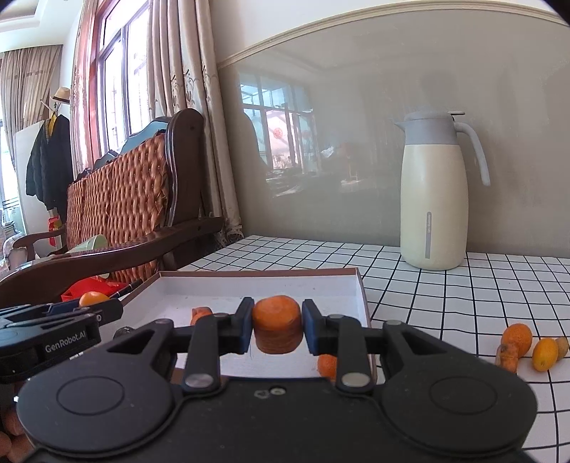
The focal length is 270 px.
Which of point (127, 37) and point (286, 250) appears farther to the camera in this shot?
point (127, 37)

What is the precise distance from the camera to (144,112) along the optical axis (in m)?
1.219

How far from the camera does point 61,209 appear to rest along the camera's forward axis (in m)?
1.666

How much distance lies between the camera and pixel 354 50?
1.575 ft

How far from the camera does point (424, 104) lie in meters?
0.443

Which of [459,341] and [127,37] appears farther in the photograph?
[127,37]

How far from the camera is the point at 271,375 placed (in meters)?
0.246

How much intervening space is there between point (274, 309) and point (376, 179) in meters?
0.518

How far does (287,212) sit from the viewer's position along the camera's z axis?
723 mm

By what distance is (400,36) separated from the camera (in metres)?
0.408

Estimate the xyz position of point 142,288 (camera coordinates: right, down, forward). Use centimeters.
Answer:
(-22.0, 7.4, 38.4)

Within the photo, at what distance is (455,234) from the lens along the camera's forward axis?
1.248 feet

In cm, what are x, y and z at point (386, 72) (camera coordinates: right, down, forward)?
(23.4, -37.2, 46.3)

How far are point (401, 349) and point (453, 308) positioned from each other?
0.309 meters

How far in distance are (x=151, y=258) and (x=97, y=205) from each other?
2.572 ft

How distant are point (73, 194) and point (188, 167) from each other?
1335 mm

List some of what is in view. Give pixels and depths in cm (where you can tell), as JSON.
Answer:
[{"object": "box", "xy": [360, 296]}, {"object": "stubby carrot chunk", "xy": [277, 328], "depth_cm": 11.7}, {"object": "cream thermos jug", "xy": [434, 199], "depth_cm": 37.7}, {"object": "checked tablecloth", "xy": [445, 292], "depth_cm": 34.0}]

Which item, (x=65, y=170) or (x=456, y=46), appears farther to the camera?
(x=65, y=170)
